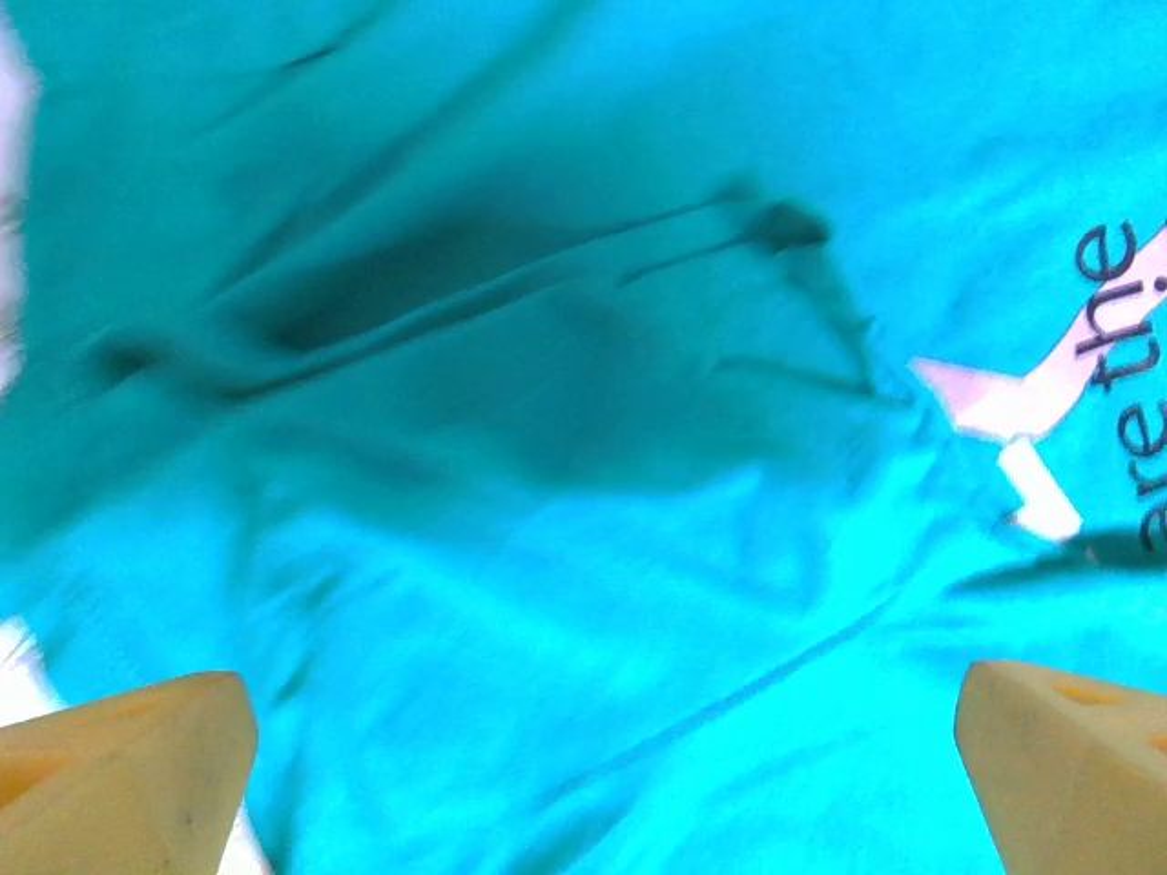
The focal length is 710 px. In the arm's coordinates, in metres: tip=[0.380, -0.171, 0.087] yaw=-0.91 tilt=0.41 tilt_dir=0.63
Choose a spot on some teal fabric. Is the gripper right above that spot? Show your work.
Teal fabric: pixel (467, 401)
Going straight down, the gripper lands at: (597, 581)
Offset right in the picture ≈ -0.028 m
Offset up in the picture ≈ 0.041 m
Picture right, in the arm's axes = (cos(yaw), sin(yaw)) = (cos(-0.91), sin(-0.91)) = (0.614, -0.790)
Picture up, in the arm's axes = (-sin(yaw), cos(yaw)) = (0.790, 0.614)
Move = offset right · picture right + offset up · picture up = -0.028 · (0.614, -0.790) + 0.041 · (0.790, 0.614) = (0.015, 0.047) m
Target = tip + move = (0.380, -0.171) + (0.015, 0.047) = (0.395, -0.124) m
Length of the move = √(0.015² + 0.047²) = 0.049 m
Lined up (within 0.02 m)? 0.049 ≥ 0.02, so no
